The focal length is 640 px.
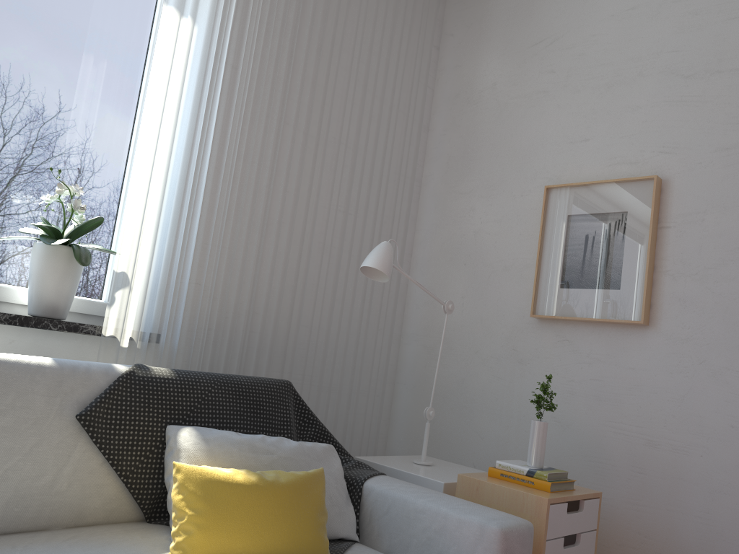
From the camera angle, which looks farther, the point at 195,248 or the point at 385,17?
the point at 385,17

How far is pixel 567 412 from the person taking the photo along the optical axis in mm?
2352

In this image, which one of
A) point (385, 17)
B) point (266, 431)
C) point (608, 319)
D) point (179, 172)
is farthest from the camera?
point (385, 17)

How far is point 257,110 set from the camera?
7.38 feet

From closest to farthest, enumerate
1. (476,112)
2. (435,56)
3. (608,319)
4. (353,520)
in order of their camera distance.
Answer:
(353,520), (608,319), (476,112), (435,56)

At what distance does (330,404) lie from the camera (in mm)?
2574

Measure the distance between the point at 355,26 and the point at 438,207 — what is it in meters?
0.86

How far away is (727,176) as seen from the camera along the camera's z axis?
2.12 metres

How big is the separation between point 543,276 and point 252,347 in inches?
44.5

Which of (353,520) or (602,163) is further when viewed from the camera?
(602,163)

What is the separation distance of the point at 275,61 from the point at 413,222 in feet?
3.38

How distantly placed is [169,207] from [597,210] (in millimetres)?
1514

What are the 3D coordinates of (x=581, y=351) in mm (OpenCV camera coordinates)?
(780, 234, 2357)

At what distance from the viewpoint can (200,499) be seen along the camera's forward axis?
4.60ft

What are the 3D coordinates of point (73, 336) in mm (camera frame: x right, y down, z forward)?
(-878, 144, 1902)

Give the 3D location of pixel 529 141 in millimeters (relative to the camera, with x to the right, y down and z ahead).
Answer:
(668, -615, 2674)

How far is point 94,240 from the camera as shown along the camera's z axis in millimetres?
2194

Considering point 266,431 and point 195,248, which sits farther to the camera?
point 195,248

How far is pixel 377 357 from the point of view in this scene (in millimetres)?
2740

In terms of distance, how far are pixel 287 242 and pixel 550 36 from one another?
143 cm

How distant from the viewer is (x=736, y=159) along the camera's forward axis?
2.11m

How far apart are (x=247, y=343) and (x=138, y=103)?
944 millimetres

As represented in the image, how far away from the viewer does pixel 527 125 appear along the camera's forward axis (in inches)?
106
